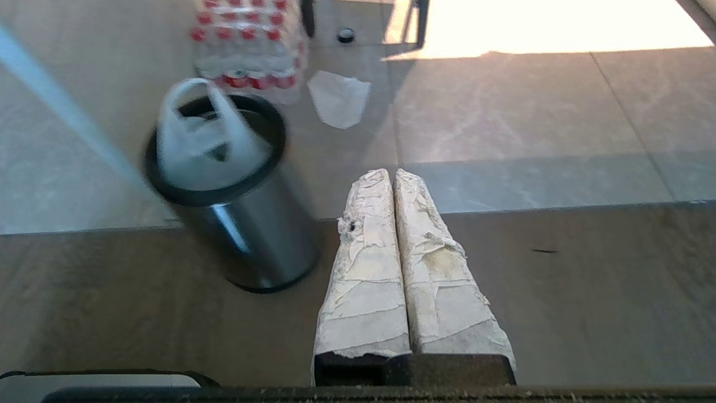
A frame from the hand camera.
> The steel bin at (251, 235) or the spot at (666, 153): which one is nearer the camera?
steel bin at (251, 235)
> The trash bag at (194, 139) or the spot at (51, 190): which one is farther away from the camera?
spot at (51, 190)
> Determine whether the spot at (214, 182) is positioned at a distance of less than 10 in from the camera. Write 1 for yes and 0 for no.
0
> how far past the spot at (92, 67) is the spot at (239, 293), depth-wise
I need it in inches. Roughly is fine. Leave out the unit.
7
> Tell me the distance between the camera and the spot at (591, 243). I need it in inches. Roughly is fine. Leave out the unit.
31
